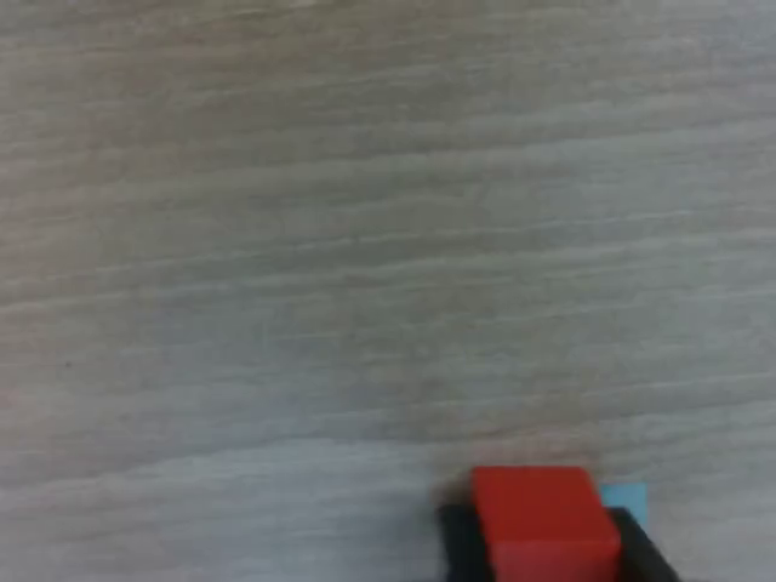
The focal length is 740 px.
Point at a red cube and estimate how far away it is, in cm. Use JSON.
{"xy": [551, 532], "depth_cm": 13.8}
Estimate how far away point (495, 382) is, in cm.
15.6
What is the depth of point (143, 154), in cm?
13.8
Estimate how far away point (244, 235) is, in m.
0.144
